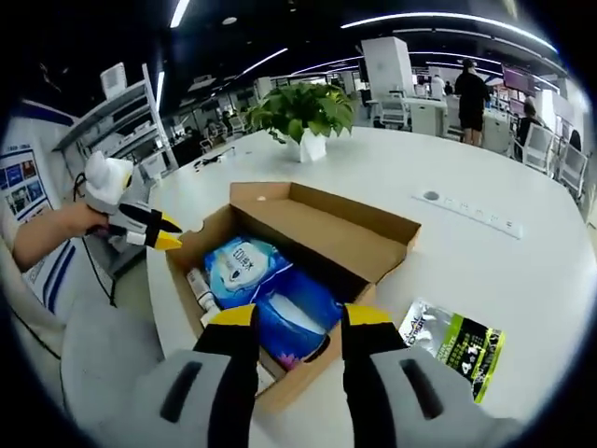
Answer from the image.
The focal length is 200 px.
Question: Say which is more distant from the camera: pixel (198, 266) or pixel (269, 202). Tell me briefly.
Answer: Pixel (269, 202) is more distant.

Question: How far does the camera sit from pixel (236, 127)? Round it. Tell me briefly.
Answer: Approximately 513 centimetres.

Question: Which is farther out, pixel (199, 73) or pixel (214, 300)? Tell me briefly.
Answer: That's pixel (199, 73).

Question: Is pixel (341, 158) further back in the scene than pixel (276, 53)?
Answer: no

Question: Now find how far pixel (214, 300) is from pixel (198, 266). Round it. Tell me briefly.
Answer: It comes to 10 centimetres.

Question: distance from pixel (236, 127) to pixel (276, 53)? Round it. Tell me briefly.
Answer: About 251 centimetres.

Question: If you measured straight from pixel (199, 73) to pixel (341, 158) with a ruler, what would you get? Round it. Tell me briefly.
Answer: Roughly 552 centimetres in a straight line.

